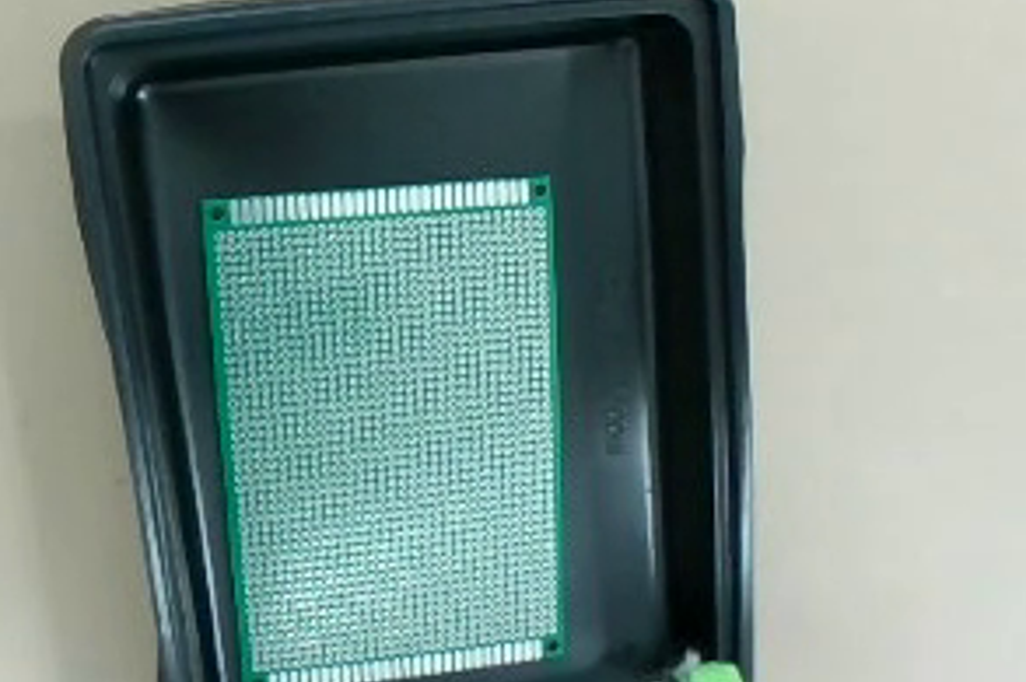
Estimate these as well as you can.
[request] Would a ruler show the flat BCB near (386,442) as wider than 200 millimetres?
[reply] no
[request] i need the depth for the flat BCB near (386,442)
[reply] That's 288 millimetres.
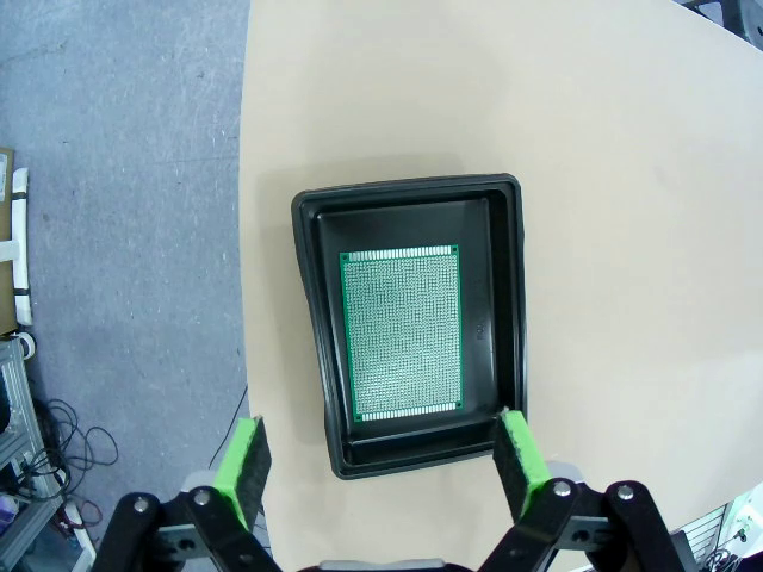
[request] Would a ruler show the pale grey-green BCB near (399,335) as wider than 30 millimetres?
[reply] yes
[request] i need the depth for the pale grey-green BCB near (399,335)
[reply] That's 287 millimetres.
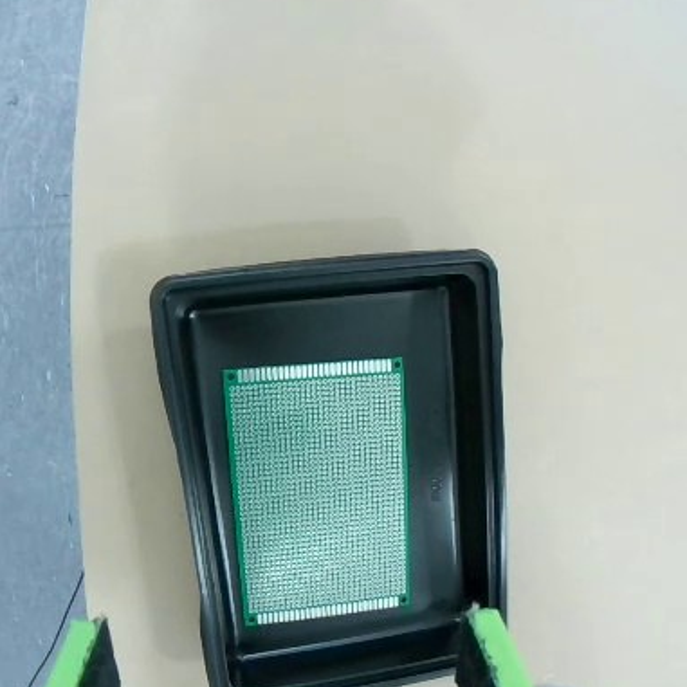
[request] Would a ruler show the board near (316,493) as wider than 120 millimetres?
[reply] no
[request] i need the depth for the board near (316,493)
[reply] That's 287 millimetres.
